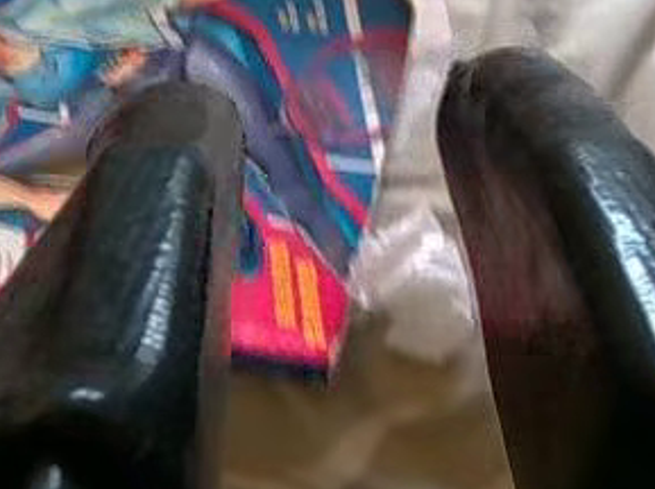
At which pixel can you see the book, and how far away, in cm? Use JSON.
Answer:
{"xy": [69, 118], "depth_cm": 33.5}

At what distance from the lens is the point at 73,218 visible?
74 millimetres

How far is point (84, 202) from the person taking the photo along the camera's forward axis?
0.075 meters

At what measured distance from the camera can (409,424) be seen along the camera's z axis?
29.7cm

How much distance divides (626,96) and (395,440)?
6.27 inches

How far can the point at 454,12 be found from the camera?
0.368 metres

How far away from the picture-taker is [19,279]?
76 mm

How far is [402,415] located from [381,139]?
0.318ft

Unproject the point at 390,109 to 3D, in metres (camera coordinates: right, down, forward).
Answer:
(0.023, -0.049, 0.331)

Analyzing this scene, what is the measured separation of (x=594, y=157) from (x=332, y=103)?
0.268m

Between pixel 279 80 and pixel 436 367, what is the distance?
12.2 cm

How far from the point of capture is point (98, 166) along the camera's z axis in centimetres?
7.7

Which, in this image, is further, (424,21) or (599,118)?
(424,21)

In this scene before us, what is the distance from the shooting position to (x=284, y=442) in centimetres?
30.1

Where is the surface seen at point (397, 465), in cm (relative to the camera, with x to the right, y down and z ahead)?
(2.2, 7.1, 29.9)

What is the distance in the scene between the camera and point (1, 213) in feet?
1.032
